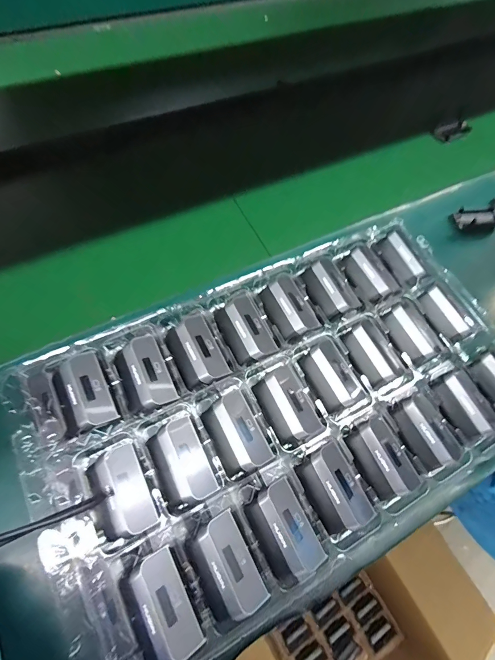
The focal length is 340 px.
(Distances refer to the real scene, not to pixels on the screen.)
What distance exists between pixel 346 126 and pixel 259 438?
2.799ft

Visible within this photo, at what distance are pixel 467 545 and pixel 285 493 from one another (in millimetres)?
1057

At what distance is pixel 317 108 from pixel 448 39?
313 mm

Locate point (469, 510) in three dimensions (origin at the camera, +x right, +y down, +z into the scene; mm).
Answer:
(460, 374, 700)

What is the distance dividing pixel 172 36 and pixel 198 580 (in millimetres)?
928

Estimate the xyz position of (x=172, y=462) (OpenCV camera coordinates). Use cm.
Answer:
(-6.9, 12.2, 31.0)

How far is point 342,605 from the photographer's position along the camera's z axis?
0.90m

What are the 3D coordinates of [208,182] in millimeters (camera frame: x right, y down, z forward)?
(-92, -349, 801)

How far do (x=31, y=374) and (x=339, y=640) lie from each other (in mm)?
1023

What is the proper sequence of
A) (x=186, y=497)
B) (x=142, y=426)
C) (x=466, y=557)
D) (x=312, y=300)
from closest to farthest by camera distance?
(x=186, y=497) → (x=142, y=426) → (x=312, y=300) → (x=466, y=557)

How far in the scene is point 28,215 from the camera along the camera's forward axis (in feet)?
1.88

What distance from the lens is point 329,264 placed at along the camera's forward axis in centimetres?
41.5

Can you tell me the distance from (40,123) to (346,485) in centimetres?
78.4

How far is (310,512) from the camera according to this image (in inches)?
12.35

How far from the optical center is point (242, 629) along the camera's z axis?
271 millimetres

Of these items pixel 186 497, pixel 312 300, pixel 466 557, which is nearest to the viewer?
pixel 186 497

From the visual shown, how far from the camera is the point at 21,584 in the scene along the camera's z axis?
0.967 ft

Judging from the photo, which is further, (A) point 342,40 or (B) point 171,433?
(A) point 342,40

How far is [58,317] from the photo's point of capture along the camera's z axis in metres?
0.44

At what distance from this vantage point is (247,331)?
0.36 m

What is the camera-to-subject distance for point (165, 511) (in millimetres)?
305

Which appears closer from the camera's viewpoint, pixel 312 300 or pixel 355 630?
pixel 312 300

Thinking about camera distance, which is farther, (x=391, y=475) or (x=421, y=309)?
(x=421, y=309)
